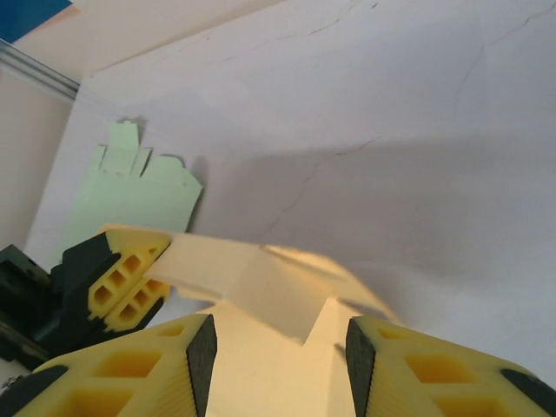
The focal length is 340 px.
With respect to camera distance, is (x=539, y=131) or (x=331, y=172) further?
(x=331, y=172)

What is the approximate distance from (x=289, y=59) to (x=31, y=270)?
34.7 centimetres

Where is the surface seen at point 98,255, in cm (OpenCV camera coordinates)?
(-10.6, 2.8, 20.2)

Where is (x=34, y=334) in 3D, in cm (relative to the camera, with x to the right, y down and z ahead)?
(-12.9, 6.7, 18.0)

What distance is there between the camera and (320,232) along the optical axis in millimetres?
330

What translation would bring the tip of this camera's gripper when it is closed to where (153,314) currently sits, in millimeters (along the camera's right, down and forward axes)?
(-81, 35, 126)

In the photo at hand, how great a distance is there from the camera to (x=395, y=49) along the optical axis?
0.34 meters

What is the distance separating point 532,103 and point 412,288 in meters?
0.17

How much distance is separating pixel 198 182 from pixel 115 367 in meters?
0.39

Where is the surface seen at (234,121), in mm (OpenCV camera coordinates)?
(-53, -113, 440)

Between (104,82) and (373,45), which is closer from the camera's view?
(373,45)

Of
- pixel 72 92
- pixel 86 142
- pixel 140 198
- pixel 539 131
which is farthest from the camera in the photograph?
pixel 72 92

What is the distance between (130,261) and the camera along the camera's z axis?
0.21 meters

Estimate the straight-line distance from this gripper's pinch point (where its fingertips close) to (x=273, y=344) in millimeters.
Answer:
250

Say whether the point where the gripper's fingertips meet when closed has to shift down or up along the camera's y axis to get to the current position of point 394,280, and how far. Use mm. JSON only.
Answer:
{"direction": "down", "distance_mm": 25}

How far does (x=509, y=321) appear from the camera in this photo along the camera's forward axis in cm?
23.2

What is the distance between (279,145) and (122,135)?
331 millimetres

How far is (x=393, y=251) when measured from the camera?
288 millimetres

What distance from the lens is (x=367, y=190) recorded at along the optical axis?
0.32 metres

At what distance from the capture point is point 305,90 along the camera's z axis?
39.0 cm

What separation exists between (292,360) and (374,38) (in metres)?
0.33

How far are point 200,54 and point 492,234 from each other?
1.533 ft

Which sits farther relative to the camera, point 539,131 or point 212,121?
point 212,121

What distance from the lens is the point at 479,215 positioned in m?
0.26

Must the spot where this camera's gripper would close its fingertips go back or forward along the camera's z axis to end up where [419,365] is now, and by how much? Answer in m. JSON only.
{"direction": "back", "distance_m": 0.023}

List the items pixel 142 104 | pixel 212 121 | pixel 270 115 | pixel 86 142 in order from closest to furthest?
pixel 270 115 → pixel 212 121 → pixel 142 104 → pixel 86 142

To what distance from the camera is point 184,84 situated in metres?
0.53
